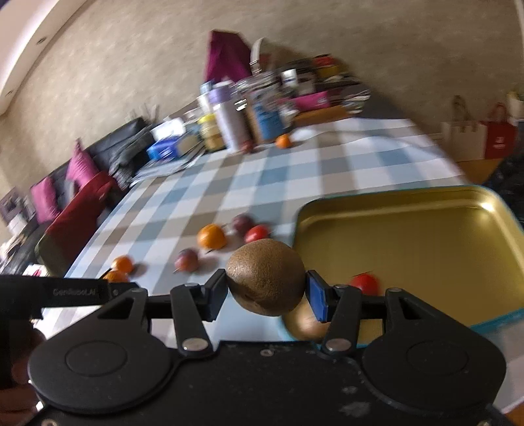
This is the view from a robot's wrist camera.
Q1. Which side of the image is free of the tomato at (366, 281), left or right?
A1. Left.

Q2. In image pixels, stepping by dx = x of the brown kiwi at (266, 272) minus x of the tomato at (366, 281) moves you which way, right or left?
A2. Left.

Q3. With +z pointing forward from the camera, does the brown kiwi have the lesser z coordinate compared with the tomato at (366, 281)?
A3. Yes.

